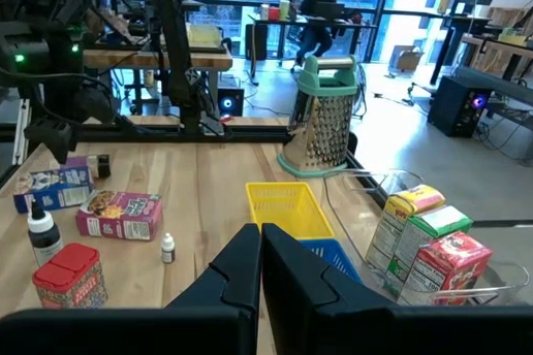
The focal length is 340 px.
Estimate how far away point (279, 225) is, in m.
0.60
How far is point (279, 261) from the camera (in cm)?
7.8
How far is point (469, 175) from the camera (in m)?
2.57
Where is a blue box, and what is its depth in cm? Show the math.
Pixel: (61, 187)
Opposite edges: (50, 171), (55, 209)
Apparent size = sqrt((55 - 50)^2 + (209 - 171)^2) = 38 px
Actual size ≈ 6.9 cm
Distance from the camera = focal length * actual size / apparent size = 340 * 6.9 / 38 = 61.7 cm
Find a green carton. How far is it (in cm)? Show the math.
Pixel: (441, 221)
Opposite edges: (386, 274), (456, 208)
Apparent size = sqrt((456 - 386)^2 + (274 - 208)^2) = 96 px
Actual size ≈ 12.2 cm
Distance from the camera = focal length * actual size / apparent size = 340 * 12.2 / 96 = 43.2 cm
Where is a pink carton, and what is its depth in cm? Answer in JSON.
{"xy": [118, 215], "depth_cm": 51.6}
